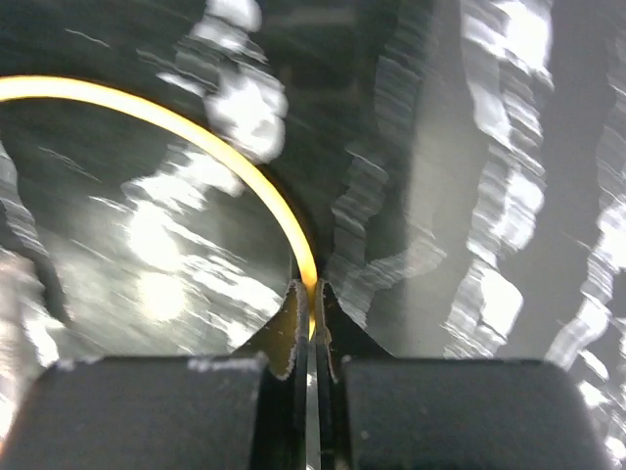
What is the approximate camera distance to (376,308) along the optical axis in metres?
0.16

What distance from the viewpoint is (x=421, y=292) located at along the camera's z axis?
0.16 metres

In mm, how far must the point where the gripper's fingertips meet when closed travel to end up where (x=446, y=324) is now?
63

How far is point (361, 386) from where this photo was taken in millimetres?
33

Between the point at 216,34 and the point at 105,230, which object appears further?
the point at 105,230

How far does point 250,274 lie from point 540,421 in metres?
0.13

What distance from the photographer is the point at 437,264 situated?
0.15m

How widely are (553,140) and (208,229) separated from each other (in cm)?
12.8

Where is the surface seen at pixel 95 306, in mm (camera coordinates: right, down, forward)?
(-92, 28, 157)

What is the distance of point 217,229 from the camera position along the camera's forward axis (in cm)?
14.4

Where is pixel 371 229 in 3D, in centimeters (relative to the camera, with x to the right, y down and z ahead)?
(2.1, -0.4, 14.6)

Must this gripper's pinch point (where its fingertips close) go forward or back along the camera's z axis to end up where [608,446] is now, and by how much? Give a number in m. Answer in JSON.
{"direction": "forward", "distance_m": 0.054}

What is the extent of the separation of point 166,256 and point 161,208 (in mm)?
20

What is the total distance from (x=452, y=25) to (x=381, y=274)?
90mm

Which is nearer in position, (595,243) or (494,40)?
(494,40)

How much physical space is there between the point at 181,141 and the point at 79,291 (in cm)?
7.7

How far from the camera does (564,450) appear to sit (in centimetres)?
2.9

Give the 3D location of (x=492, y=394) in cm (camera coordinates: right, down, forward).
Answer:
(1.5, 1.3, 3.2)

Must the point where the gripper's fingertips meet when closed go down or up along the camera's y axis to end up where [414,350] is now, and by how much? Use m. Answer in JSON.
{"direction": "down", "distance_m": 0.030}

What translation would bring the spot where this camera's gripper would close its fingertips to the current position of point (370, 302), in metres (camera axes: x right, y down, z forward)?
(0.024, 0.007, 0.010)

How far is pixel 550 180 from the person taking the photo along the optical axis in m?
0.14

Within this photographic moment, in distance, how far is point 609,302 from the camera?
163mm

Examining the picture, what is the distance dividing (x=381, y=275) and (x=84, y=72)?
12.5 centimetres

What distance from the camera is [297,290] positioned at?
0.431 feet
